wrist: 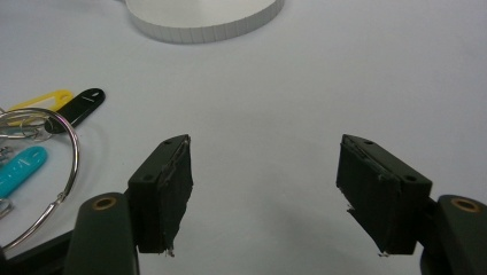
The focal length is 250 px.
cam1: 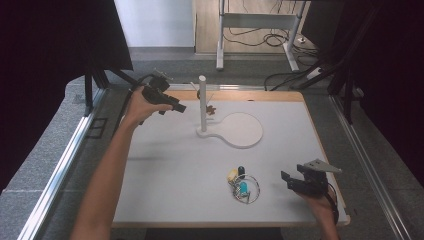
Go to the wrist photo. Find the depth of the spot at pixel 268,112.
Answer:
About 176 mm.
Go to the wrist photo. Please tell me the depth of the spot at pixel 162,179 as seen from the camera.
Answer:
About 71 mm.
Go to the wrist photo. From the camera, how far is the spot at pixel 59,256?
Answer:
About 60 mm.
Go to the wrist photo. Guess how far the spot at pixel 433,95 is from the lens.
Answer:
About 178 mm.
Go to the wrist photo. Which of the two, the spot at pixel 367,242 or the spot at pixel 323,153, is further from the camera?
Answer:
The spot at pixel 323,153.
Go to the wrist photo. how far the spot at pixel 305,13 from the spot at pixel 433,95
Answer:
About 140 mm.
